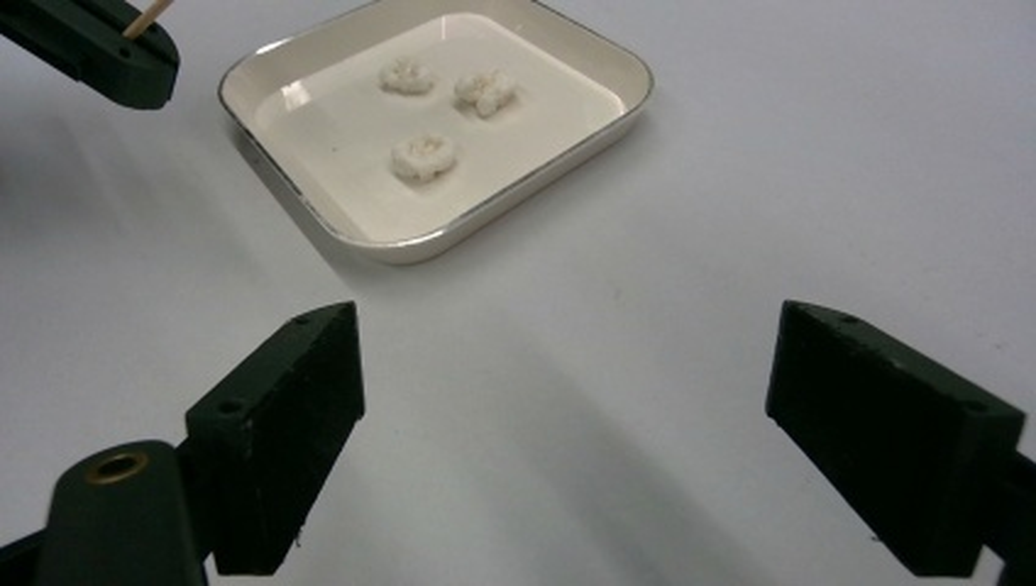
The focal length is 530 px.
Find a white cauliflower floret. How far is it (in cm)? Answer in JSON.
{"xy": [485, 91], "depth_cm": 23.0}
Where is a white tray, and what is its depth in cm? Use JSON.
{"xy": [311, 106], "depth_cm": 24.6}
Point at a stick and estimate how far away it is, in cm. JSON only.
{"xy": [135, 30], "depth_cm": 15.8}
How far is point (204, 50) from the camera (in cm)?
28.4
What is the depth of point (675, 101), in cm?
24.0
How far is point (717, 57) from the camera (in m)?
0.258
